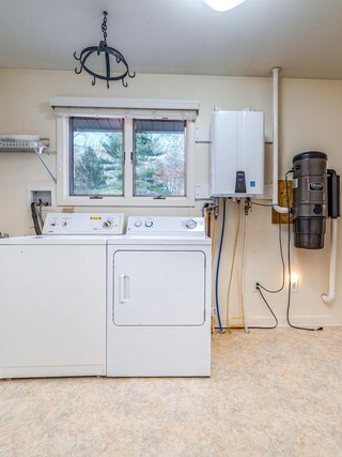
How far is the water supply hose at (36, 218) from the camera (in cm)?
234.6
